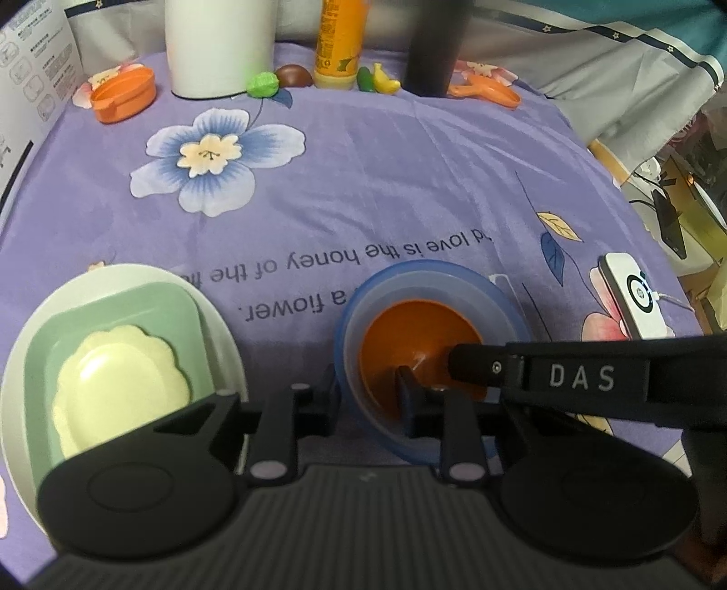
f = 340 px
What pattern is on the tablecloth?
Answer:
Flowers and printed text
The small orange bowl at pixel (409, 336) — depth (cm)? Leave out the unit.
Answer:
16.3
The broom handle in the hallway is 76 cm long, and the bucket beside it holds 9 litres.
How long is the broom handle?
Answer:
The broom handle is 76 cm long.
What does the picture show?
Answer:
A black gripper is over a table with a floral cloth, holding stacked dishes, an orange bowl inside a blue one, and toy food.
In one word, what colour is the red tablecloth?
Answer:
Purple
